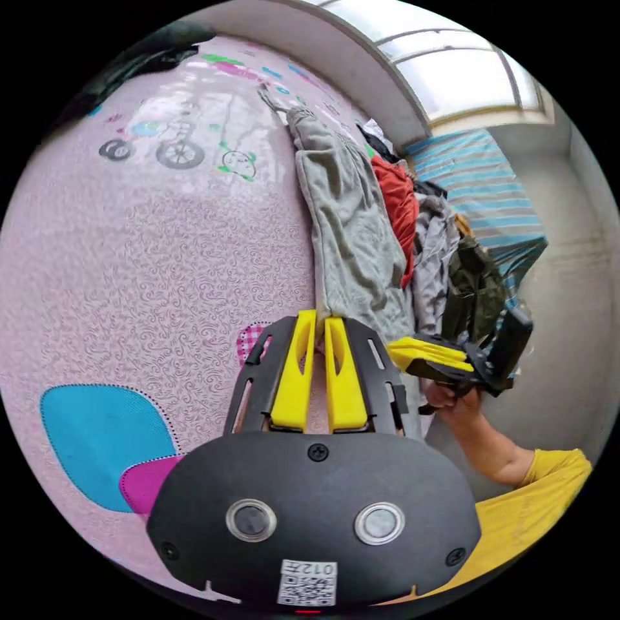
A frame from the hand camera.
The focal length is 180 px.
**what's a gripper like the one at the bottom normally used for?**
it's used for grabbing, holding and moving things.

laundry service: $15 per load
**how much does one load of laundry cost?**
$15 per load

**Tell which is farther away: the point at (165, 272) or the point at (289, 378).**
the point at (165, 272)

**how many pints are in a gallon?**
there are 8 pints in a gallon.

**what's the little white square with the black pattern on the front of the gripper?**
it's a label with a qr code printed on it.

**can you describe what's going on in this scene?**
a black gripper with yellow fingers is at the edge of a gray piece of clothing lying on a pink patterned surface. more clothes are piled up to the right, and someone in a yellow top is holding a second gripper. there's a bright window in the background.

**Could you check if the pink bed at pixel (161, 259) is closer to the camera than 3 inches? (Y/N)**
N

